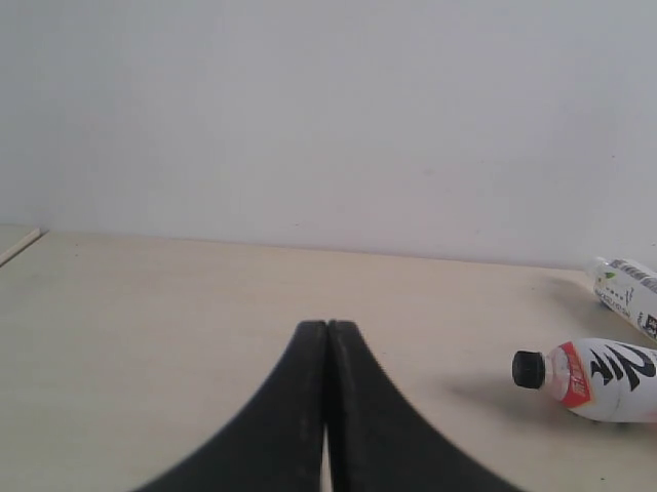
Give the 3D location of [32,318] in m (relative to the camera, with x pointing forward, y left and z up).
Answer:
(0.525, 0.303, -0.098)

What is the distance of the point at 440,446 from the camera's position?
70 millimetres

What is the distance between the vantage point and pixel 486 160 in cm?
65.8

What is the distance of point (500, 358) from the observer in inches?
20.24

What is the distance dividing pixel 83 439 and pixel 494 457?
314 mm

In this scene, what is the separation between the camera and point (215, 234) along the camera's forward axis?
0.722 metres

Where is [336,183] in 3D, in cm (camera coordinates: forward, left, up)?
(67.9, -1.3, 5.3)

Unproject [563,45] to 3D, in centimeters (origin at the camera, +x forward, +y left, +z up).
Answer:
(58.7, -27.2, 20.5)

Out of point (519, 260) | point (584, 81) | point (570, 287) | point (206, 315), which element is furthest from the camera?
point (519, 260)

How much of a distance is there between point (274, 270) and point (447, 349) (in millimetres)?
244

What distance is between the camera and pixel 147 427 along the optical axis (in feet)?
1.309

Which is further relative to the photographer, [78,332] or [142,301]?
[142,301]

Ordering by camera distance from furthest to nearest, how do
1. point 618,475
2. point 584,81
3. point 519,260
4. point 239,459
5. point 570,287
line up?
point 519,260 > point 570,287 > point 584,81 > point 618,475 > point 239,459

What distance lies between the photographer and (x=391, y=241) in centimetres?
72.0

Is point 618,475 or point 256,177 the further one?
point 256,177

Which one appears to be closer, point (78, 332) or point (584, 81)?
point (78, 332)

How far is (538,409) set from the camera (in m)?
0.449

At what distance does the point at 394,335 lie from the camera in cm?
53.8

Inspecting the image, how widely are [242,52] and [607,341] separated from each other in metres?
0.481

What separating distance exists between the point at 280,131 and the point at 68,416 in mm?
391

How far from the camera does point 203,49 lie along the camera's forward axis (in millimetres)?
600

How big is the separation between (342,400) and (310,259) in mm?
610

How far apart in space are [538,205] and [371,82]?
284 mm
